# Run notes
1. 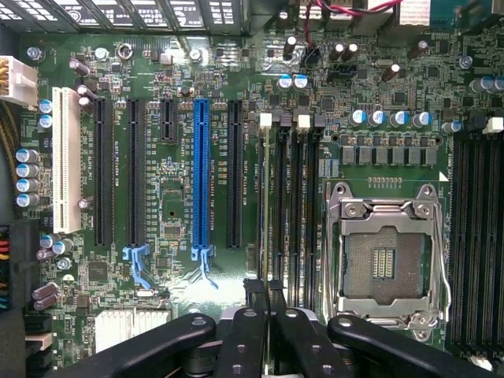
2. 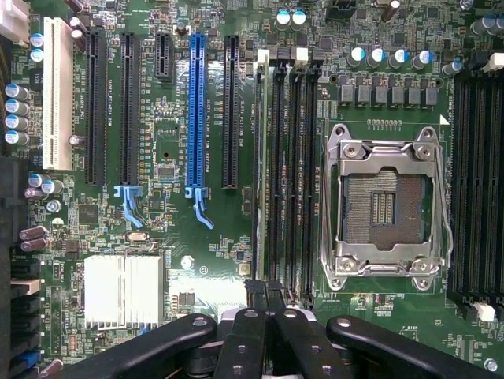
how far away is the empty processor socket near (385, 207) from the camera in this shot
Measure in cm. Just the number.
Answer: 19.3
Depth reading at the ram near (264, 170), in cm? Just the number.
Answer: 18.5
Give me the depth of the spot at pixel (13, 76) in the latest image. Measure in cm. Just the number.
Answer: 18.8
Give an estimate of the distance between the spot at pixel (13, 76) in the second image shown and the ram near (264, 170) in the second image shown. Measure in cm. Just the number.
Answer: 16.4
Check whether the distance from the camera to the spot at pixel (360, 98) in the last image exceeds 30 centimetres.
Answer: No
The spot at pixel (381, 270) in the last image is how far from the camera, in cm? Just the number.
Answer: 19.1
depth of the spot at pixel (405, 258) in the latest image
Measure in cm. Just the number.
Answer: 19.1
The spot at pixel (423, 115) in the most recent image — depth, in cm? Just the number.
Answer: 19.4
